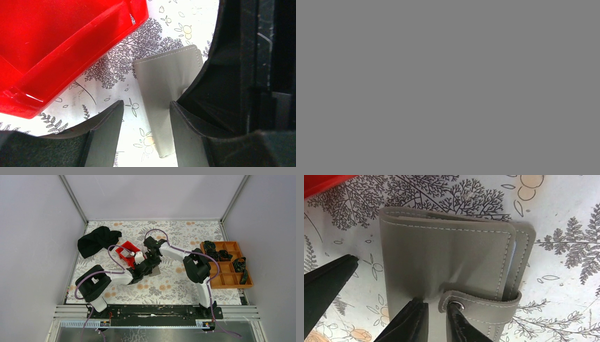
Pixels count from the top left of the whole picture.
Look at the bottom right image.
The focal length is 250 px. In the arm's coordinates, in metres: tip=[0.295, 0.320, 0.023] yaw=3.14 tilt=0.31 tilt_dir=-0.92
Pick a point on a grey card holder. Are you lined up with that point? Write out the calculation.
Grey card holder: at (445, 254)
Going straight down, the gripper lands at: (439, 296)
Offset right in the image ≈ 0.003 m
Offset up in the image ≈ 0.029 m
Image right, in the arm's axes = (cos(yaw), sin(yaw)) = (cos(3.14), sin(3.14)) = (-1.000, 0.002)
Image up, in the arm's axes = (-sin(yaw), cos(yaw)) = (-0.002, -1.000)
Move = offset right × image right + offset up × image up = 0.003 × (-1.000, 0.002) + 0.029 × (-0.002, -1.000) = (-0.003, -0.029) m
New position = tip + move = (0.295, 0.320) + (-0.003, -0.029) = (0.292, 0.291) m
Length of the move = √((-0.003)² + (-0.029)²) = 0.029 m
Lined up (within 0.02 m)? 0.029 ≥ 0.02, so no
